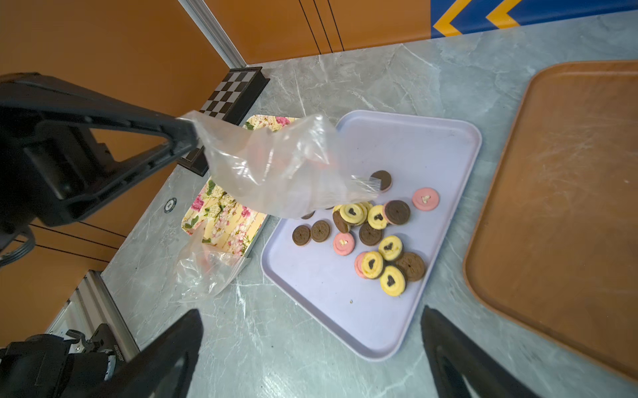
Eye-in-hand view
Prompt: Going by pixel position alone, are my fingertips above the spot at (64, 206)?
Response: No.

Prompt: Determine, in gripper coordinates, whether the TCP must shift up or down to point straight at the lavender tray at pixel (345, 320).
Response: Down.

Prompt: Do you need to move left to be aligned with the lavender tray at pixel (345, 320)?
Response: No.

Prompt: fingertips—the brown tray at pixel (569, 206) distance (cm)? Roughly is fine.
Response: 30 cm.

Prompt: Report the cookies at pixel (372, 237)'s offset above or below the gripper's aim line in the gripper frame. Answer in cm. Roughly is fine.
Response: 9 cm down.

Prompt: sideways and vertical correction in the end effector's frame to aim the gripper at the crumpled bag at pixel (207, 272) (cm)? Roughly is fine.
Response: 16 cm to the left / 16 cm down.

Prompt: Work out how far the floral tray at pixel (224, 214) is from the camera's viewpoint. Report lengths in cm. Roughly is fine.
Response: 46 cm.

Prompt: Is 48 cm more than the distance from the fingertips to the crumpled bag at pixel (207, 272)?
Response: Yes.

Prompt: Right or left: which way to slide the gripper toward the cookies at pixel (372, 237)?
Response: Right.

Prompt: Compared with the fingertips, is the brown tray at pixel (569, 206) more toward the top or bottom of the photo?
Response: Top.

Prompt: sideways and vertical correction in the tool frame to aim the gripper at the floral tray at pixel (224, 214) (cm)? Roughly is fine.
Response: 18 cm to the left / 15 cm down.

